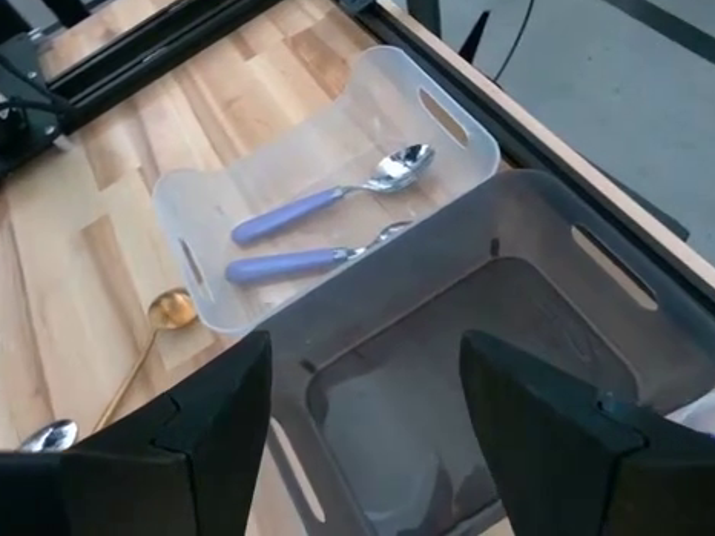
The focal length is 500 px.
[request] If this image is rotated 90 degrees clockwise, would the long handle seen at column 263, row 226 end up above or below the gripper?
[reply] Above
[request] In a list sorted by decreasing x-coordinate, would an object exactly at the image centre come before or after the dark grey plastic bin seen at column 488, row 269?
[reply] After
[request] Which vertical rule-of-thirds line is the dark grey plastic bin seen at column 488, row 269 nearer to: left or right?
[reply] Right
